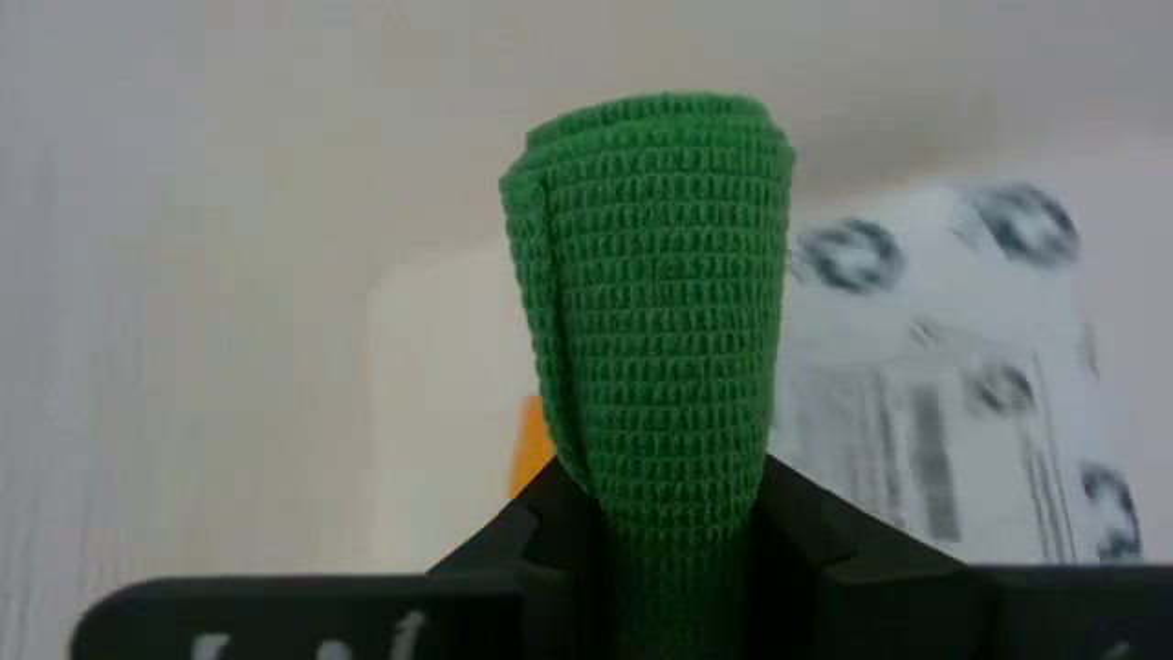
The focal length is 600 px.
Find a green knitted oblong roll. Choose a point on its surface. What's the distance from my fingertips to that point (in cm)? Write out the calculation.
Where the fingertips would meet: at (646, 441), depth ≈ 11.0 cm
Green knitted oblong roll: at (653, 314), depth ≈ 7.1 cm
Forward = object depth - fingertip depth = 7.1 - 11.0 = -3.9 cm
Right of the fingertips ≈ -0.3 cm
Down from the fingertips ≈ -2.2 cm
Total distance = √(forward² + right² + down²) = √((-3.9)² + (-0.3)² + (-2.2)²) = 4.5 cm
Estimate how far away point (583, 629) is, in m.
0.061
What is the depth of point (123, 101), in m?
0.310
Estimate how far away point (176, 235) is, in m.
0.288
